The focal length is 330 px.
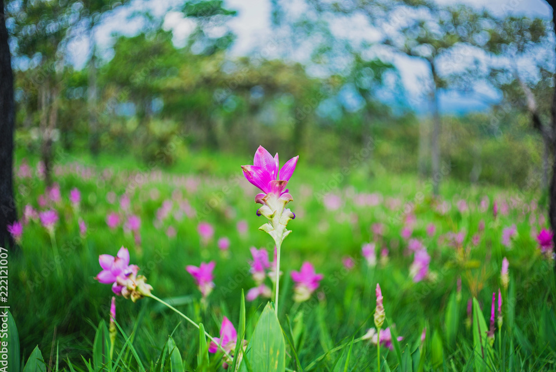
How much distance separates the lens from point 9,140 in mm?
1920

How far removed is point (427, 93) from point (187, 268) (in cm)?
574

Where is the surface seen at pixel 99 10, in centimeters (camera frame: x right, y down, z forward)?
(-176, -172, 328)

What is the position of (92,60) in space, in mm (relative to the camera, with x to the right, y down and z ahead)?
(-2662, -1804, 4792)

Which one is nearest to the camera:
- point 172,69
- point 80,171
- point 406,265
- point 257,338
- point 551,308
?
point 257,338

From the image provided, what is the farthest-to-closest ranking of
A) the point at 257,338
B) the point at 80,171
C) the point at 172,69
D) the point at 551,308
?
the point at 172,69
the point at 80,171
the point at 551,308
the point at 257,338

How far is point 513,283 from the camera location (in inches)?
65.5

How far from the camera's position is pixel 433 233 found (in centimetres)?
361

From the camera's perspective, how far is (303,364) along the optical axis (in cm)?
128

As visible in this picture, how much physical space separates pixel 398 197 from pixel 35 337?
5563mm

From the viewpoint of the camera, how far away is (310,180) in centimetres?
961

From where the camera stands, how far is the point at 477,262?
1798 millimetres

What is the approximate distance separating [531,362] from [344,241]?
2508 millimetres

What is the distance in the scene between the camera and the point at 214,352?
1.14 meters

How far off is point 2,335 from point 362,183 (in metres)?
8.14

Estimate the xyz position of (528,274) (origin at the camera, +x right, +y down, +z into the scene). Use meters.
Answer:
(1.66, 0.59, 2.17)

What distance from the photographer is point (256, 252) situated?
1360 mm

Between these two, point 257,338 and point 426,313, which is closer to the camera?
point 257,338

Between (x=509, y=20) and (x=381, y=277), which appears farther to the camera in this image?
(x=509, y=20)

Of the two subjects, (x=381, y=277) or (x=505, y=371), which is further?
(x=381, y=277)

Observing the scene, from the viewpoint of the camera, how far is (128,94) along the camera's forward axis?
8585mm

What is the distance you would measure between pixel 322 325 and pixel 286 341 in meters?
0.32

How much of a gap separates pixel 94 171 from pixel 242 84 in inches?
482
